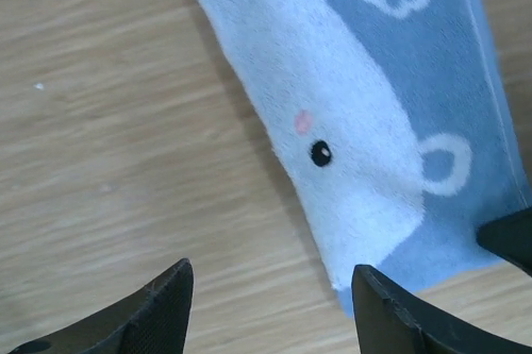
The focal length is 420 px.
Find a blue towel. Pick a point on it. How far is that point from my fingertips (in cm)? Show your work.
Where the fingertips would meet: pixel (275, 273), depth: about 14.9 cm
Blue towel: pixel (365, 65), depth: about 21.5 cm
Forward = object depth - fingertip depth = 21.5 - 14.9 = 6.6 cm
Right of the fingertips: about 4.5 cm
Down from the fingertips: about -9.9 cm
Total distance = sqrt(forward^2 + right^2 + down^2) = sqrt(6.6^2 + 4.5^2 + (-9.9)^2) = 12.7 cm
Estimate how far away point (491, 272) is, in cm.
27.2
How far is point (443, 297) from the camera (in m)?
0.273
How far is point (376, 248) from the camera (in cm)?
23.6
